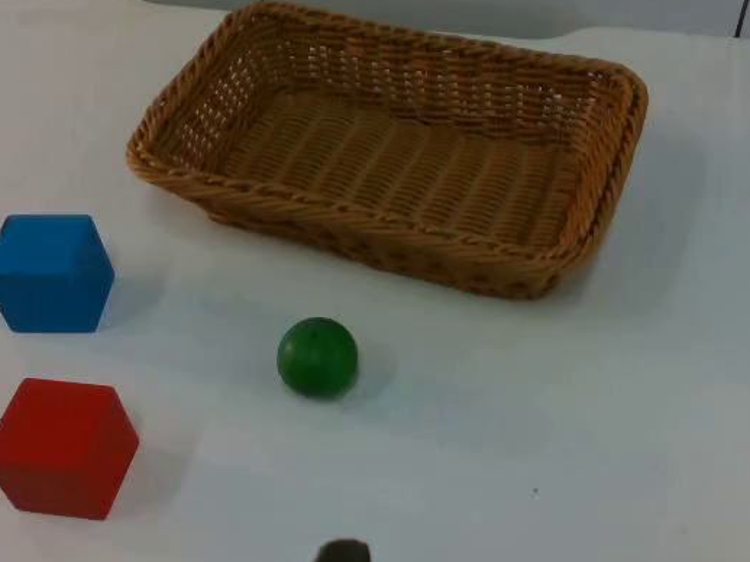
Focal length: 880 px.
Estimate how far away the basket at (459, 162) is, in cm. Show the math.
True span ≈ 30.2 cm
Edges: (151, 106), (620, 191)
Apparent span = √((620 - 151)² + (191 - 106)²) = 477 px
Distance from the camera = focal length × true span / apparent span = 880 × 30.2 / 477 = 55.7 cm
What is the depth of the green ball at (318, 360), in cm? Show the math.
True span ≈ 4.3 cm
Edges: (318, 317), (318, 397)
Apparent span = 397 - 317 = 80 px
Distance from the camera = focal length × true span / apparent span = 880 × 4.3 / 80 = 47.3 cm
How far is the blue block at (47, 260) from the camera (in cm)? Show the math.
True span ≈ 6.7 cm
Edges: (47, 216), (47, 332)
Apparent span = 332 - 216 = 116 px
Distance from the camera = focal length × true span / apparent span = 880 × 6.7 / 116 = 50.8 cm
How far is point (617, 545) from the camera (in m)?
0.424
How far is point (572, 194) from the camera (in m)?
0.578
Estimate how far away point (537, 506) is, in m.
0.439
